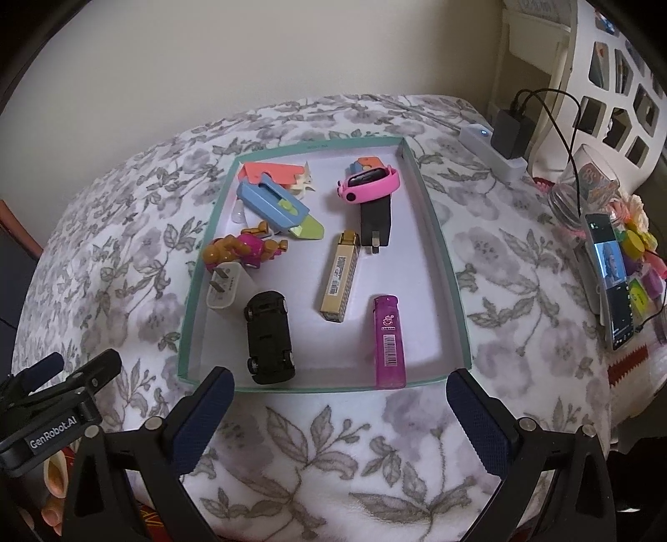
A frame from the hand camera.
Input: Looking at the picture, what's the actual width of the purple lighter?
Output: I'd put it at 0.7 inches.
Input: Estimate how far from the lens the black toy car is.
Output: Around 7.3 inches.
